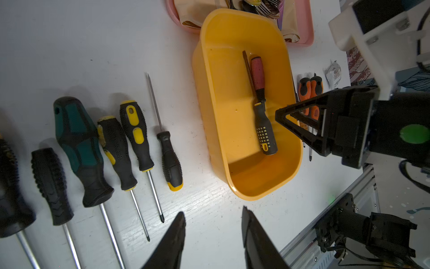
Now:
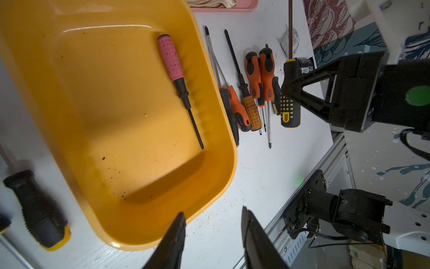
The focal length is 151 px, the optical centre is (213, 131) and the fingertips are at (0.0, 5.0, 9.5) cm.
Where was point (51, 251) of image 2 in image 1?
[173, 191]
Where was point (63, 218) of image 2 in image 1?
[181, 170]
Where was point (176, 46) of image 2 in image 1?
[263, 65]
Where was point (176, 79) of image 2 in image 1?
[259, 88]
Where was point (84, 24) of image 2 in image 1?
[212, 44]
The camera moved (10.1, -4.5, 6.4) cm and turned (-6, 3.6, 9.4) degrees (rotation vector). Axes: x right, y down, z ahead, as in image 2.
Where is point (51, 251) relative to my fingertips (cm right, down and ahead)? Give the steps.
Match in image 1: (173, 191)
Lens distortion: small
Without the rotation = (173, 191) rotated by (6, -3.6, -9.4) degrees = (173, 181)
Parallax in x = 173 − 51 = 122 px
Pixels from centre = 173 − 213 = -40 px
Depth = (focal length × move right − pixels from centre × move ahead) ÷ parallax = (151 × 10.1 − (-40) × 6.4) ÷ 122 = (1525.1 − (-256)) ÷ 122 = 1781.1 ÷ 122 = 14.6 cm
Right of the camera ≈ -15.8 cm
Down from the camera ≈ 10.9 cm
Offset = (right, down, depth) − fingertips = (-15.8, 10.9, 14.6) − (0.0, 5.0, 9.5) = (-15.8, 5.9, 5.1) cm
Is that point where the fingertips would close? no
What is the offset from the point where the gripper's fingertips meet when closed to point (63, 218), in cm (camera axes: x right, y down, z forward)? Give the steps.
Match in image 1: (181, 170)
Lens distortion: small
Without the rotation = (181, 170) rotated by (6, -3.6, -9.4) degrees = (177, 159)
Parallax in x = 177 − 63 = 114 px
Pixels from centre = 177 − 213 = -36 px
Depth = (focal length × move right − pixels from centre × move ahead) ÷ parallax = (151 × 10.1 − (-36) × 6.4) ÷ 114 = (1525.1 − (-230.4)) ÷ 114 = 1755.5 ÷ 114 = 15.4 cm
Right of the camera ≈ -15.5 cm
Down from the camera ≈ 8.4 cm
Offset = (right, down, depth) − fingertips = (-15.5, 8.4, 15.4) − (0.0, 5.0, 9.5) = (-15.5, 3.4, 5.9) cm
Is that point where the fingertips would close? no
